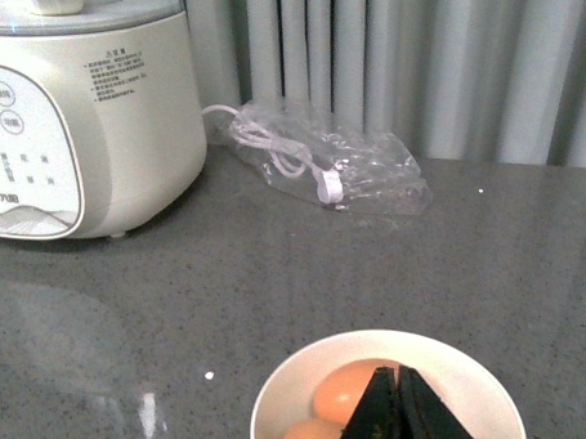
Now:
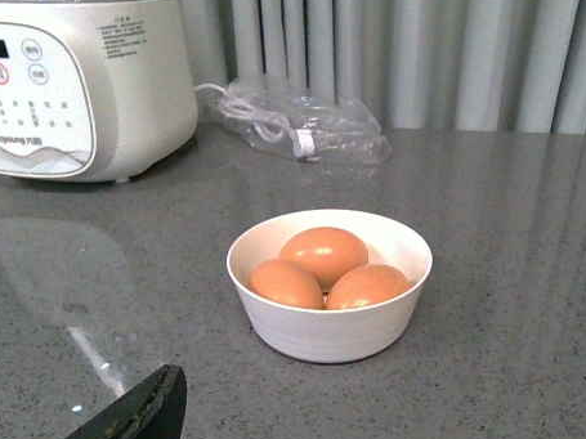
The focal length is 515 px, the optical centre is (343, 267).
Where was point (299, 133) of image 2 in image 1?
[325, 176]
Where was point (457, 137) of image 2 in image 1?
[503, 173]
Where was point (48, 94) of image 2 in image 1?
[24, 146]
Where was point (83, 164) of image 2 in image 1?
[69, 225]
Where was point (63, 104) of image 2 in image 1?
[43, 158]
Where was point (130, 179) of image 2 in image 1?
[127, 233]
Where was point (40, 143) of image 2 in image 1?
[17, 201]
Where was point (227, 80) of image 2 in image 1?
[240, 99]
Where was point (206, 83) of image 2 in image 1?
[216, 104]
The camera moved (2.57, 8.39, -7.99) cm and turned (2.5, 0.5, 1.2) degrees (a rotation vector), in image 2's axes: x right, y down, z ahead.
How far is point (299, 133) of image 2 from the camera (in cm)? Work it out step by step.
Same point in image 1: (325, 176)
Lens distortion: small
With the camera's turn undone = (325, 176) rotated by (-2.5, -0.5, -1.2) degrees = (319, 199)
Shift in y = 199 - 133 = 66 px
Pixels from centre = 199 - 267 = -68 px
Depth = (focal length × move down - pixels from centre × move ahead) / shift = (515 × 8.39 - (-68) × (-7.99)) / 66 = (4320.85 - 543.32) / 66 = 3777.53 / 66 = 57.2 cm
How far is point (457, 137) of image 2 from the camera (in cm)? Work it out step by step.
Same point in image 1: (503, 173)
Lens distortion: small
With the camera's turn undone = (503, 173) rotated by (-2.5, -0.5, -1.2) degrees = (495, 193)
Shift in y = 193 - 137 = 56 px
Pixels from centre = 193 - 267 = -74 px
Depth = (focal length × move down - pixels from centre × move ahead) / shift = (515 × 8.39 - (-74) × (-7.99)) / 56 = (4320.85 - 591.26) / 56 = 3729.59 / 56 = 66.6 cm
